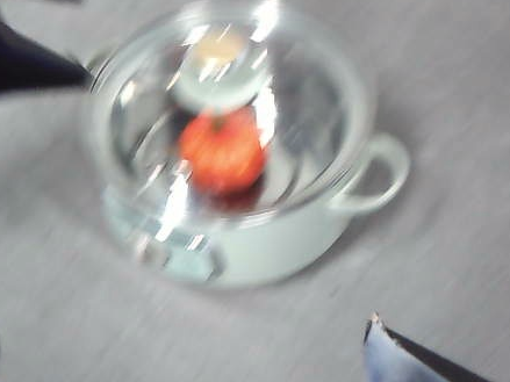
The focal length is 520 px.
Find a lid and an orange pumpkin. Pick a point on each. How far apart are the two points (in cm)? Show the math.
Lid: pixel (232, 109), depth ≈ 42.3 cm
Orange pumpkin: pixel (222, 148), depth ≈ 46.3 cm
Offset across the image ≈ 2.5 cm
Depth offset = 46.3 - 42.3 = 4.0 cm
Straight-line distance = √(offset across the image² + depth offset²) = √(2.5² + 4.0²) = 4.7 cm
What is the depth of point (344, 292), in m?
0.488
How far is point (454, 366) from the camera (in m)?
0.106
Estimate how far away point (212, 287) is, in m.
0.507
